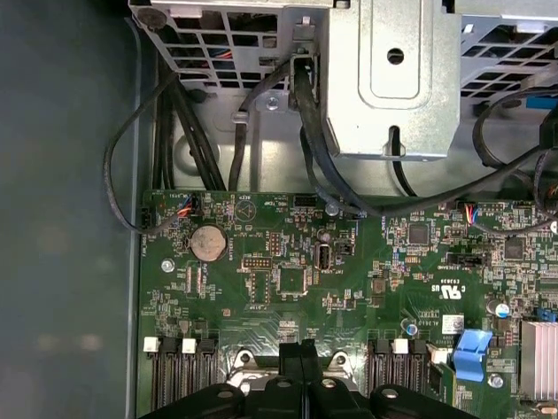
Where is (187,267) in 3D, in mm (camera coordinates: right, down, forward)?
(-53, 33, 203)

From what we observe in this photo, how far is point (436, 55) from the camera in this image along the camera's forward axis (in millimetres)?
125

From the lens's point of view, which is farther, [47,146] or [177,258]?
[177,258]

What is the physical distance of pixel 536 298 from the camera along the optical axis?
0.207 m

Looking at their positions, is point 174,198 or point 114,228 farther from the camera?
point 174,198

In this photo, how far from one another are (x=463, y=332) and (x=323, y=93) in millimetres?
158

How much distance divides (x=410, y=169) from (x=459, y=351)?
111 millimetres

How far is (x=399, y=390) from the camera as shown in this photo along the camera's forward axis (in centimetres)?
10.7

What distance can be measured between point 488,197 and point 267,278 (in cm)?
14.5

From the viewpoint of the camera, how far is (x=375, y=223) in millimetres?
206

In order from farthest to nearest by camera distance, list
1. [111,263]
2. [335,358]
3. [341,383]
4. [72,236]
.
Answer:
1. [335,358]
2. [111,263]
3. [72,236]
4. [341,383]

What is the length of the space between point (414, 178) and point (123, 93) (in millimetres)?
175

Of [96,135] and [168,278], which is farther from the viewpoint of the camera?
[168,278]

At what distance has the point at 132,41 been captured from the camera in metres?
0.189

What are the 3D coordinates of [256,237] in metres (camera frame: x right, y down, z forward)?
(-0.013, 0.016, 0.205)

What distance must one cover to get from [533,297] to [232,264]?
0.180m

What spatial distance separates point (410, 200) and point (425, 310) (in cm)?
6.5

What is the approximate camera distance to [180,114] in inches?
8.33

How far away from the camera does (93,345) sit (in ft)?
0.518

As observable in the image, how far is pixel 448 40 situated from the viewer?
126mm

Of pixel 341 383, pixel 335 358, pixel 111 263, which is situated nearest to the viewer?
pixel 341 383

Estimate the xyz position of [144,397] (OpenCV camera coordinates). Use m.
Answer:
(-0.077, 0.108, 0.199)

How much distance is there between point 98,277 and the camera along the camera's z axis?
16.1 cm
